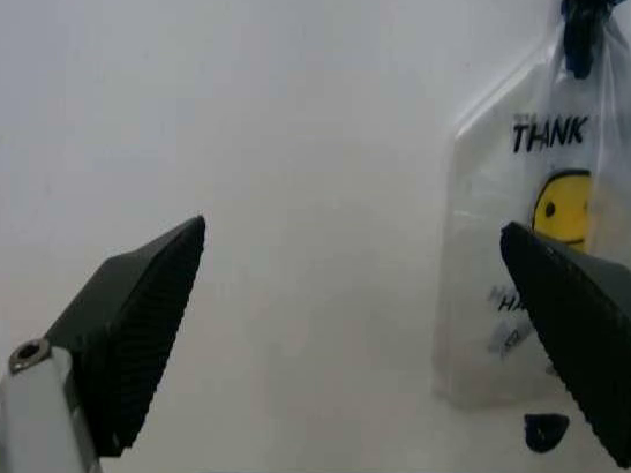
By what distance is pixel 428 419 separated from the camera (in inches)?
19.65

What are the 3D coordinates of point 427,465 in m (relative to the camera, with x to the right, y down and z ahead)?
(0.154, 0.236, 0.513)

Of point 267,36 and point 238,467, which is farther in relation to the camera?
point 238,467

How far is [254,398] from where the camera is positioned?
0.479 meters

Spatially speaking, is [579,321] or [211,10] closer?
[579,321]

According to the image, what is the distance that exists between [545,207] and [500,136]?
89 mm

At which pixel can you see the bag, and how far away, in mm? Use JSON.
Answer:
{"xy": [486, 204], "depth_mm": 434}

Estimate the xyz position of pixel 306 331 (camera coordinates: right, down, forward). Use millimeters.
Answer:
(-11, 88, 466)

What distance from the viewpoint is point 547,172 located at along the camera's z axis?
43.1 centimetres

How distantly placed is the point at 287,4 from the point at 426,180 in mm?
214

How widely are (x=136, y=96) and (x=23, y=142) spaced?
0.421 ft

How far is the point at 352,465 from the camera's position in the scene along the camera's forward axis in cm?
50.6

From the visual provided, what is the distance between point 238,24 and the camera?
0.395 meters

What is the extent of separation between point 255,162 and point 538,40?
0.335 meters

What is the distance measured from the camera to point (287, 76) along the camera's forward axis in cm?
40.8

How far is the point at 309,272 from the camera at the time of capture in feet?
1.481

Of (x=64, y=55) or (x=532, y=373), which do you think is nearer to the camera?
(x=64, y=55)

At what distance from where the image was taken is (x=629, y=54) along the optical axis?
40.9 cm
